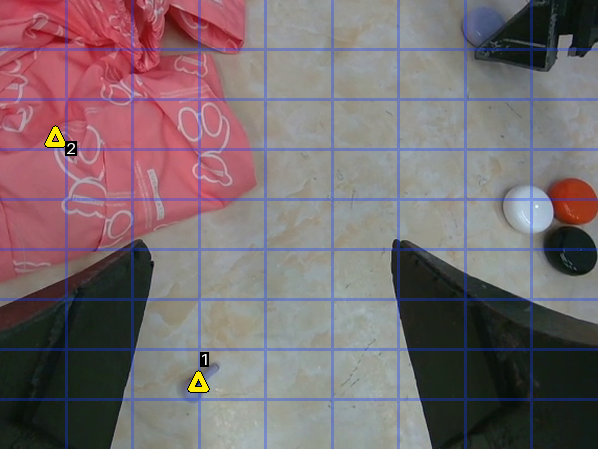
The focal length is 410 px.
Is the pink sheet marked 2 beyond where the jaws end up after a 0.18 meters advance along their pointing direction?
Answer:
no
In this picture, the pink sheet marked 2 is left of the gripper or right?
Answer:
left
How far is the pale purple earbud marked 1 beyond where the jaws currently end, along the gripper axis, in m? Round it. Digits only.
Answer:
0.01
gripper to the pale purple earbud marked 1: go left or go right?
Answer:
left
